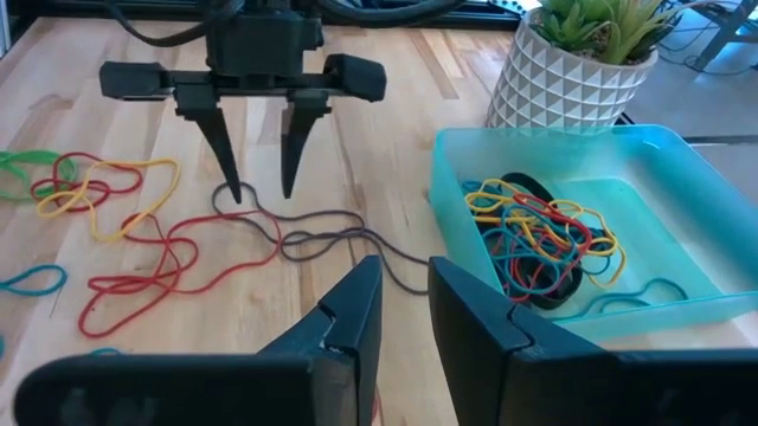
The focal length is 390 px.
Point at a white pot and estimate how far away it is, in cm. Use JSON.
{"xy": [561, 90], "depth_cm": 35.3}
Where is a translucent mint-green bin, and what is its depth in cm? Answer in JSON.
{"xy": [628, 169], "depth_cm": 41.9}
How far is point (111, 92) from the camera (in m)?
0.227
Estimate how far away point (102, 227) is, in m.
0.308
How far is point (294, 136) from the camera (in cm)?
28.4
